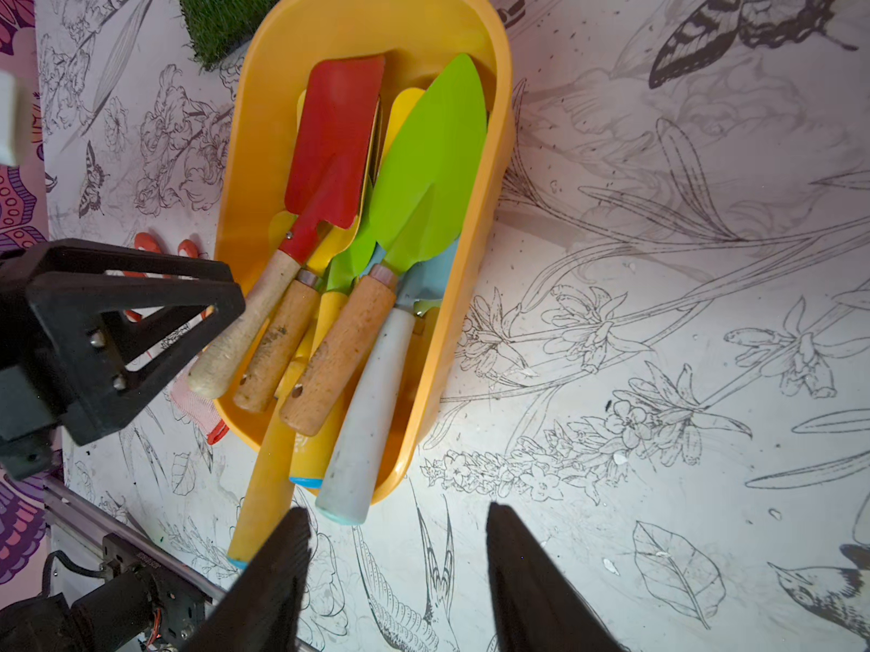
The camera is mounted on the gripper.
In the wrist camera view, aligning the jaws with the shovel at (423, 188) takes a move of 0.01 m to the right and 0.06 m up.
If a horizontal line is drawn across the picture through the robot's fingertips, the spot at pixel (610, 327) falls above it.
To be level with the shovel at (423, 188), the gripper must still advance 0.15 m.
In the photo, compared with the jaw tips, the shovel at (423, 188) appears higher.
